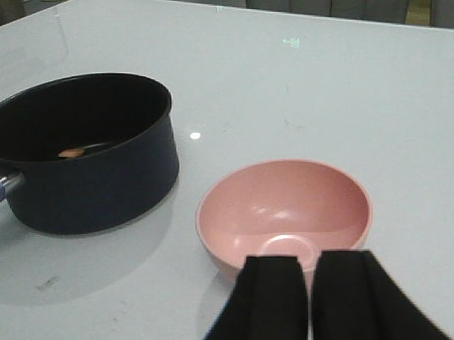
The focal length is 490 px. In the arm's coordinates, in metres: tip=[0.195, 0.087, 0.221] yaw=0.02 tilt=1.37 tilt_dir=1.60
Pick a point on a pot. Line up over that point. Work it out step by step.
Pot: pixel (67, 181)
Where the gripper would land: (309, 289)
Gap right in the image ≈ -0.199 m
Gap up in the image ≈ 0.245 m
Image right, in the arm's axes = (cos(yaw), sin(yaw)) = (cos(0.02), sin(0.02)) = (1.000, 0.020)
Image up, in the arm's axes = (-sin(yaw), cos(yaw)) = (-0.020, 1.000)
Move = gap right × image right + gap up × image up = -0.199 × (1.000, 0.020) + 0.245 × (-0.020, 1.000) = (-0.204, 0.241) m
Target = tip + move = (0.195, 0.087) + (-0.204, 0.241) = (-0.009, 0.328) m
Length of the move = √((-0.204)² + 0.241²) = 0.316 m
Lined up before moving (within 0.02 m)? 0.316 ≥ 0.02, so no
